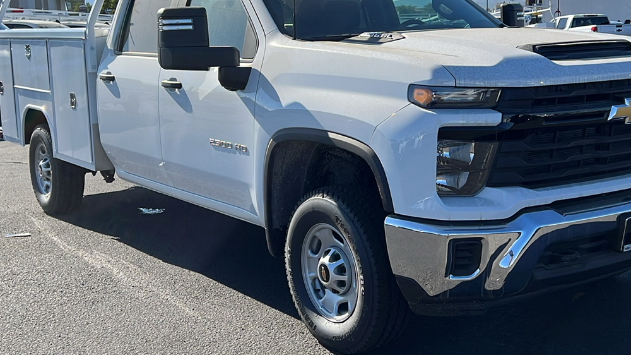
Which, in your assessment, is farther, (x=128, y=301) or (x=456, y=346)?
(x=128, y=301)

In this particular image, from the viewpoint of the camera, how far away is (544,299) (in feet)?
15.4

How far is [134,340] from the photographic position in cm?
434

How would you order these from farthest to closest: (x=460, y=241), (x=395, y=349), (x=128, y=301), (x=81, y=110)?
(x=81, y=110) > (x=128, y=301) > (x=395, y=349) > (x=460, y=241)

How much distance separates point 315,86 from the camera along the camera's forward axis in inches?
157

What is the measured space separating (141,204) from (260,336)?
3.52 meters

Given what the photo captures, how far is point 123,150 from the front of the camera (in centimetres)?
581

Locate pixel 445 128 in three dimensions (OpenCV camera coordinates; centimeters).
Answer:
(54, -21, 339)

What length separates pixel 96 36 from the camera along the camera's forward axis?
20.0ft

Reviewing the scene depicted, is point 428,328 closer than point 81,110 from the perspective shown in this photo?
Yes

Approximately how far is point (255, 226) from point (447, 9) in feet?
8.41

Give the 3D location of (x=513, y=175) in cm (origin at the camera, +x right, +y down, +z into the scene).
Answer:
(85, -1, 345)

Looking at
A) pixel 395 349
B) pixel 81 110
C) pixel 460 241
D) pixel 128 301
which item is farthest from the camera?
pixel 81 110

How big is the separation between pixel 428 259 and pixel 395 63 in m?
0.87

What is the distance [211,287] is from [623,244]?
2580 mm

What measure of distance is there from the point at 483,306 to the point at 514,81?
976 mm

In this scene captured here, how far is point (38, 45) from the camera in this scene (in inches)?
266

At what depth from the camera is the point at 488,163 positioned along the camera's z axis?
3.39 m

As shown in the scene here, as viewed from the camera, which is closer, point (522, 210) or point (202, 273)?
point (522, 210)

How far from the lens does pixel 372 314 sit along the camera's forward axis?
3.82 m

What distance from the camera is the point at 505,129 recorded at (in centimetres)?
336

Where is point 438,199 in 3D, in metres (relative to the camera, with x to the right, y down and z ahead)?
(0.52, 0.09, 3.43)

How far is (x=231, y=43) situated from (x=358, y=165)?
1.35m
